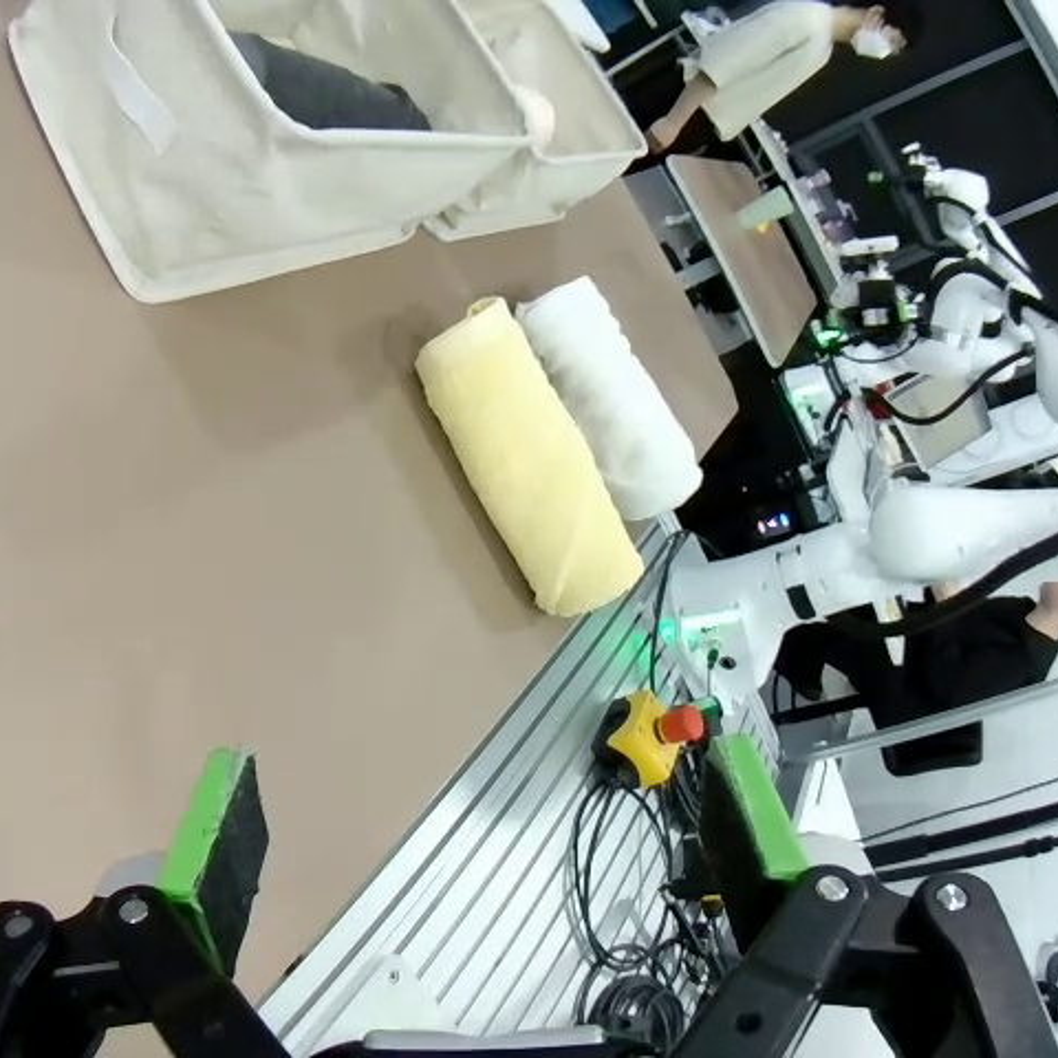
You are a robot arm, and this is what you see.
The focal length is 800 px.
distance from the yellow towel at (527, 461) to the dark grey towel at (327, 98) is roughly 0.267 m
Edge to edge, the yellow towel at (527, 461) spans 0.079 m.
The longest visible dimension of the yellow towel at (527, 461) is 0.208 m.
